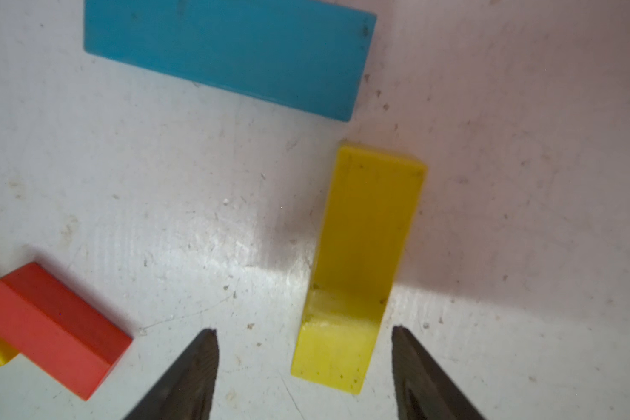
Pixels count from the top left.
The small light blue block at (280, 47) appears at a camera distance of 3.4 inches.
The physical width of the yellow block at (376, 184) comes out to 1.1 inches.
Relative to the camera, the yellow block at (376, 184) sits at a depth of 3.7 inches.
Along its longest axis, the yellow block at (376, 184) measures 3.6 inches.
